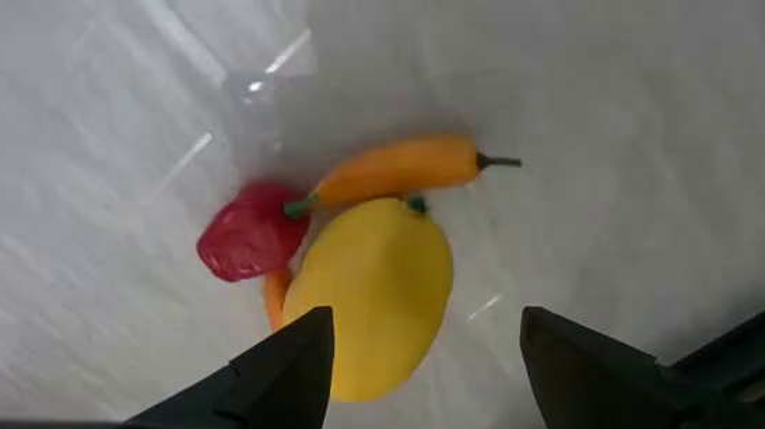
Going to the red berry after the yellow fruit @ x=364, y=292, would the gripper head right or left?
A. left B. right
A.

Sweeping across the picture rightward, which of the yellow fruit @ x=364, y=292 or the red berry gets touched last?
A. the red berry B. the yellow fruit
B.

